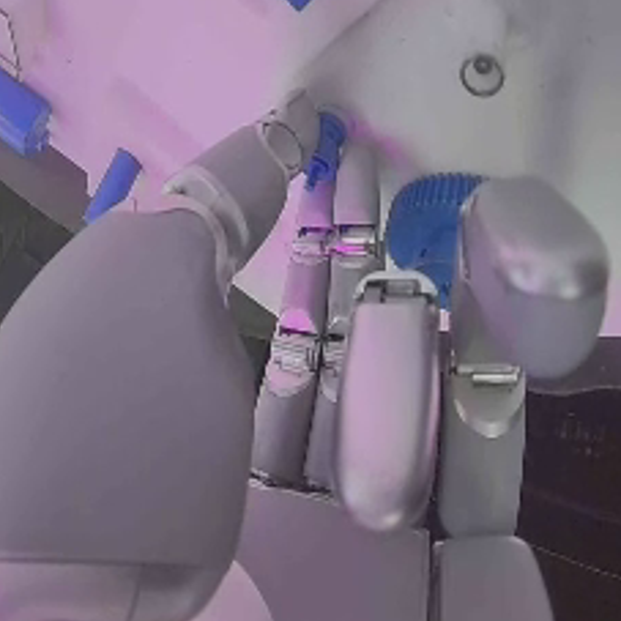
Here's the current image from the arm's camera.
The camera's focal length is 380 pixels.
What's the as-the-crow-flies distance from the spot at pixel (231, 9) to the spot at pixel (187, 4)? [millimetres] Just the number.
16
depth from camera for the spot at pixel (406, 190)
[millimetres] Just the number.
119
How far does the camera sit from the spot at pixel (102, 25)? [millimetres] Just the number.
112
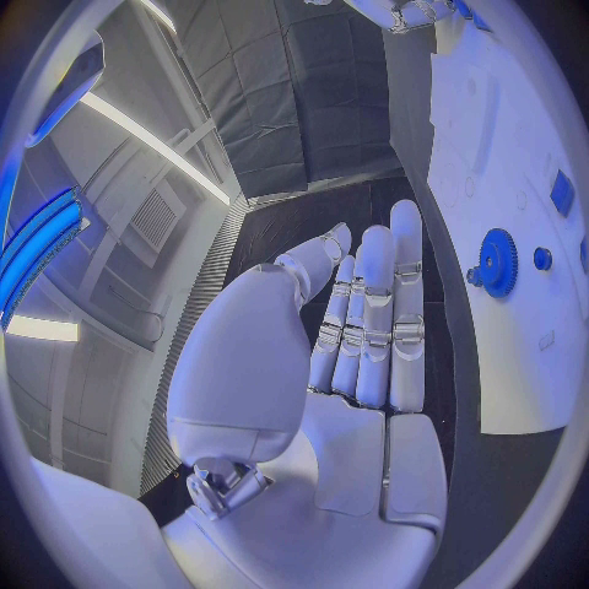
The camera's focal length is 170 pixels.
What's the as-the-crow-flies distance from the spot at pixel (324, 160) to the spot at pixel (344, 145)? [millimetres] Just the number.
179
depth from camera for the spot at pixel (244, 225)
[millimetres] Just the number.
1459
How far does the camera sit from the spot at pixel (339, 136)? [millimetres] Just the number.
972
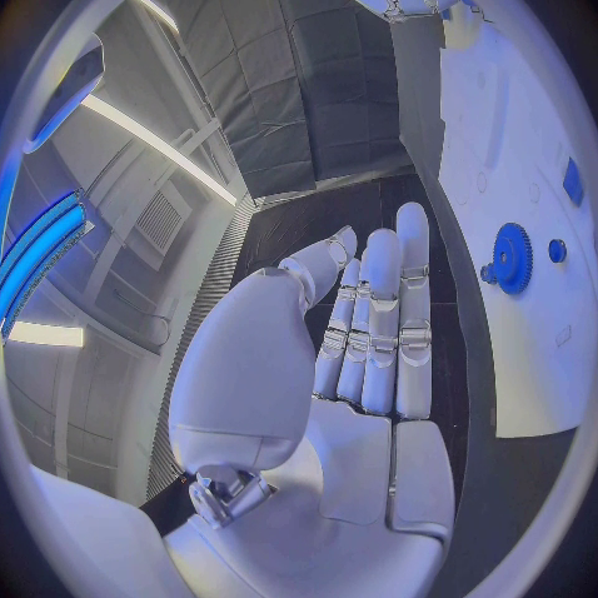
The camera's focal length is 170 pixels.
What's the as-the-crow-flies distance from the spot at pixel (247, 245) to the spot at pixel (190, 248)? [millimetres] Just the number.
930
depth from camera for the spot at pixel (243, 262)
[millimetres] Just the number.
1284
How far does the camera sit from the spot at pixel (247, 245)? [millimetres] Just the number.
1363
